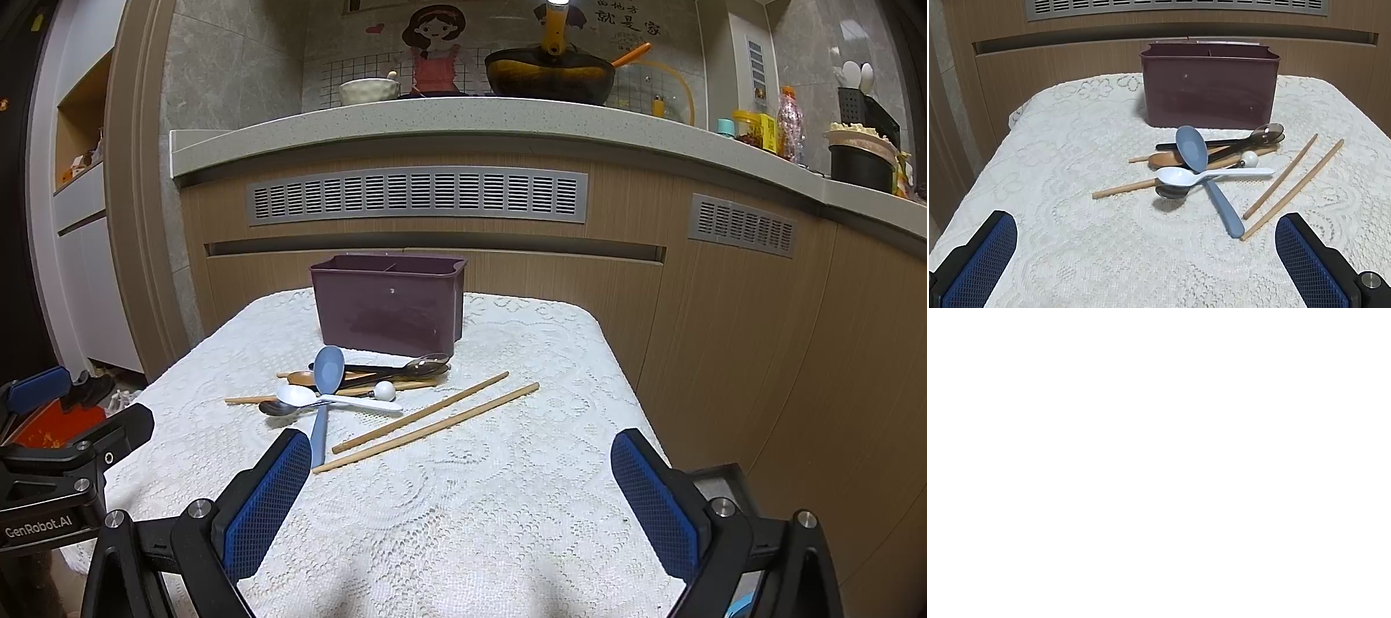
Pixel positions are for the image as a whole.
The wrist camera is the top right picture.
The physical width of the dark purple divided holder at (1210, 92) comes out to 18.1 centimetres.
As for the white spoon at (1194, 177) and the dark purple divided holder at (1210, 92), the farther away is the dark purple divided holder.
